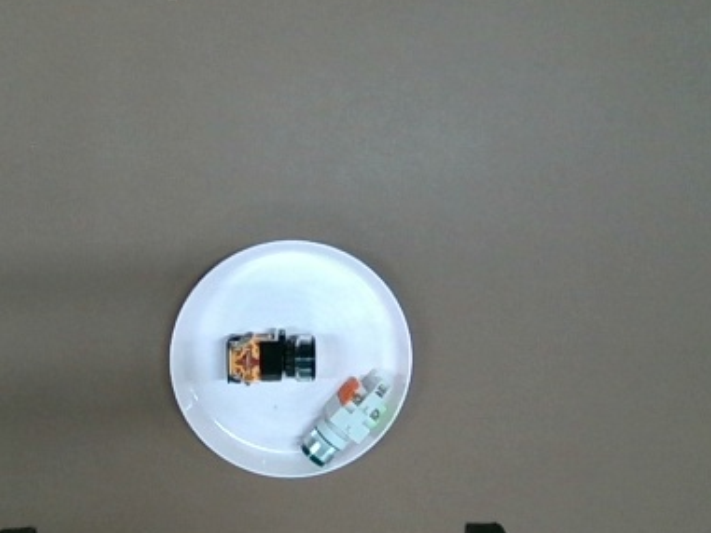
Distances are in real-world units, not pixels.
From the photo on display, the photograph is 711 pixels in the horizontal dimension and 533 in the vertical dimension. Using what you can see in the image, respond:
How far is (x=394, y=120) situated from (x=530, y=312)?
0.611ft

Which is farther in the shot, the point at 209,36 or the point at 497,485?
the point at 497,485

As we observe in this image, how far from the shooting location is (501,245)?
57.7 centimetres

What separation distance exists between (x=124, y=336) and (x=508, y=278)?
304mm

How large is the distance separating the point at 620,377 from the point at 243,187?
0.339 m

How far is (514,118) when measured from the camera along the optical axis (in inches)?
22.42

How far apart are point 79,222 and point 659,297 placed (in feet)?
1.512

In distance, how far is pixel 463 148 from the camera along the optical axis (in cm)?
56.7

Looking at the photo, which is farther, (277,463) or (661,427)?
(661,427)

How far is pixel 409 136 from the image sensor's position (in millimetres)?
560

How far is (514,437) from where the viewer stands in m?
0.593

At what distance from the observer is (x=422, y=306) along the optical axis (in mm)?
574

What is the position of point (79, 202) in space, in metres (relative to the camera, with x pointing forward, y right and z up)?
(0.533, -0.210, 0.049)

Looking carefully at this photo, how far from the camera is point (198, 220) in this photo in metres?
0.546

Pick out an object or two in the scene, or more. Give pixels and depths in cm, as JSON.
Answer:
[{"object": "plate", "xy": [295, 293], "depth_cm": 55.7}]

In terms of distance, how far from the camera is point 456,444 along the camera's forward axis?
0.588 meters

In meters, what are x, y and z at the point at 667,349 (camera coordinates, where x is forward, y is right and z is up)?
(0.602, 0.251, -0.067)

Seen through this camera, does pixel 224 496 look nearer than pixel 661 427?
Yes
